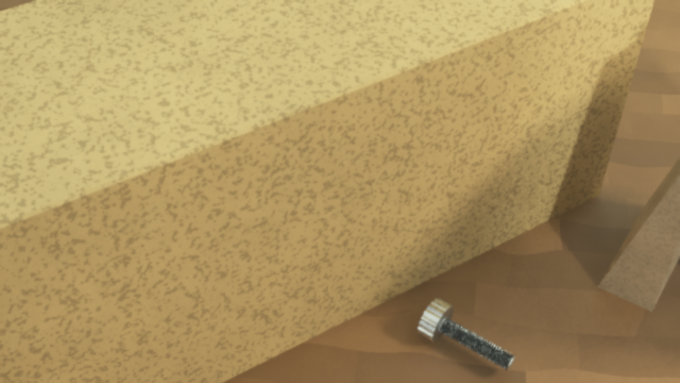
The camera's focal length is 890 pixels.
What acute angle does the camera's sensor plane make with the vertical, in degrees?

45°

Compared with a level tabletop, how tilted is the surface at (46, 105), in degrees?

0°

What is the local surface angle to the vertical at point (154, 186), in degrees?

0°

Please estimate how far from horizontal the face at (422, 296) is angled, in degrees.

0°

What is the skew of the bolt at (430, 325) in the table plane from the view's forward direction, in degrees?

53°

